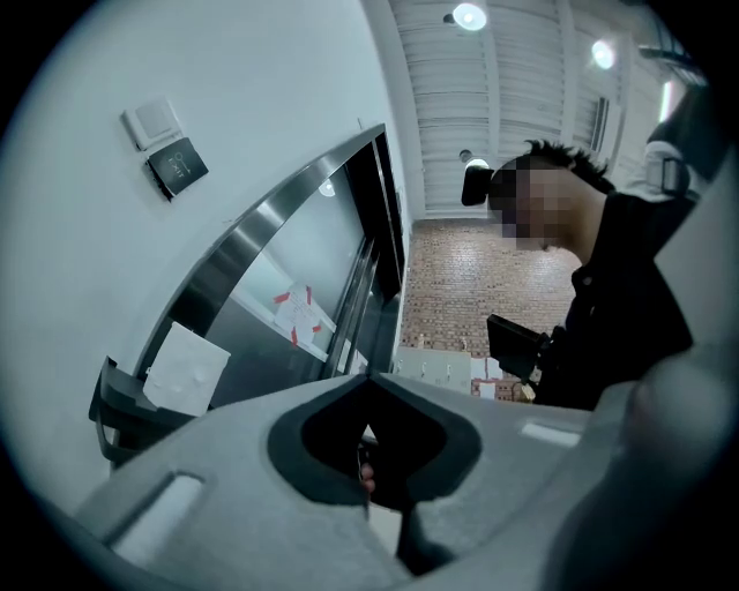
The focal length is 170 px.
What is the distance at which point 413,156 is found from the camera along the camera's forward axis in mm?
3465

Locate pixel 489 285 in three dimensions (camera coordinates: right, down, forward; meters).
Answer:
(2.215, -0.141, 2.895)

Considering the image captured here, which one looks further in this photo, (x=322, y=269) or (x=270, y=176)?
(x=322, y=269)

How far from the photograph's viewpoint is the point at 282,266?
0.681m

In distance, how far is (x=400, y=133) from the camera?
301.2cm

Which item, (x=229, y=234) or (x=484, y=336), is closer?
(x=229, y=234)

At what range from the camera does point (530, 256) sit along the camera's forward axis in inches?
121.38

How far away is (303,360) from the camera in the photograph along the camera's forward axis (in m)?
0.820

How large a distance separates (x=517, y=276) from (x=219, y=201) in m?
4.155

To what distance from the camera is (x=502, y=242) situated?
138.42 inches

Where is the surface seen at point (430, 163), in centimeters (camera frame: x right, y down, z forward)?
(155.2, -338.4, 379.0)

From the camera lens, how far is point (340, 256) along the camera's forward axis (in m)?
1.195

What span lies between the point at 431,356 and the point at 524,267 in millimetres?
2995

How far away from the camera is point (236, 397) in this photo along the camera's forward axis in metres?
0.450

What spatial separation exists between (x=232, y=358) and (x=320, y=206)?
862 millimetres

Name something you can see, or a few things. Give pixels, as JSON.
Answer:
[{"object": "roll", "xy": [185, 369]}, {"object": "holder", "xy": [113, 405]}]

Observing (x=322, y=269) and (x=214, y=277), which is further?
(x=322, y=269)

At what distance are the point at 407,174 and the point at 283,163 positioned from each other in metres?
4.448
